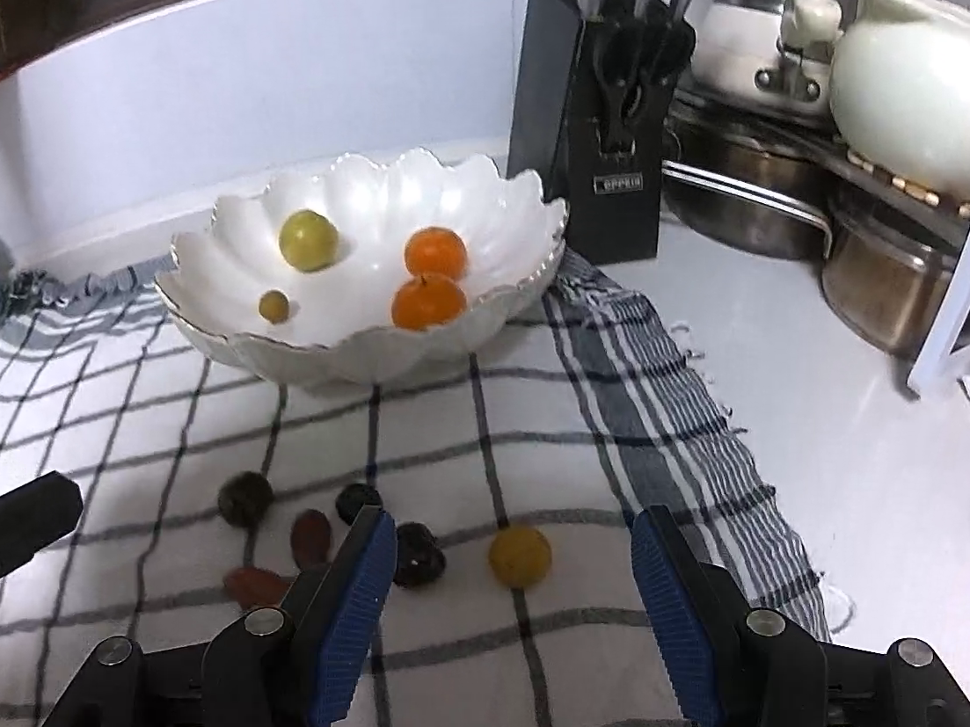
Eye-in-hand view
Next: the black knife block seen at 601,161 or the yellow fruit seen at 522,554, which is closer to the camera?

The yellow fruit

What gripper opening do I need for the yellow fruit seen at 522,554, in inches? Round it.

1 in

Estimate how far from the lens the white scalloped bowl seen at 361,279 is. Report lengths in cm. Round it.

40 cm

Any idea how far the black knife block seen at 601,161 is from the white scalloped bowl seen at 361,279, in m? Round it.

0.20 m

